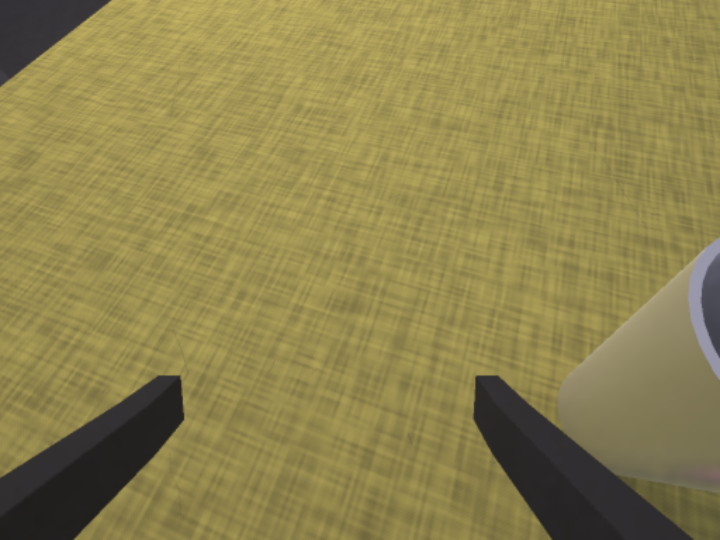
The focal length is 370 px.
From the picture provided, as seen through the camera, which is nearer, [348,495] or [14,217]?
[348,495]

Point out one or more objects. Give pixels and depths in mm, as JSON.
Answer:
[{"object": "cup", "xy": [656, 386], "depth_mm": 109}]

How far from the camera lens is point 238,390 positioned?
20.1 cm

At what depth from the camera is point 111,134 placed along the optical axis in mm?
311

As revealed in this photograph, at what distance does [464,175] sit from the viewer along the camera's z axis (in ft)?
0.88

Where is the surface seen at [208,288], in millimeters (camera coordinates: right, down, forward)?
(-95, 12, 233)

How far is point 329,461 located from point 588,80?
0.36 metres

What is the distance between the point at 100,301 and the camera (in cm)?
23.2

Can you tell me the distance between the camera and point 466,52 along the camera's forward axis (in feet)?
1.13

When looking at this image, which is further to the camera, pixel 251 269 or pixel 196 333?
pixel 251 269

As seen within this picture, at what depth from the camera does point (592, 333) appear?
0.21 m

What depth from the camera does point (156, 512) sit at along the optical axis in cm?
17.4

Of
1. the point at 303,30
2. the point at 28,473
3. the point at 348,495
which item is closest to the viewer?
the point at 28,473

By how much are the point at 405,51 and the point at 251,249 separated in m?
0.25

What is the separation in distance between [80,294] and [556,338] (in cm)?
28.9

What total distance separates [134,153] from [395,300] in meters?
0.24

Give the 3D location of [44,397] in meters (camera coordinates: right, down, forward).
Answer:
(-0.174, 0.070, 0.204)

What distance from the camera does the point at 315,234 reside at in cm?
25.0
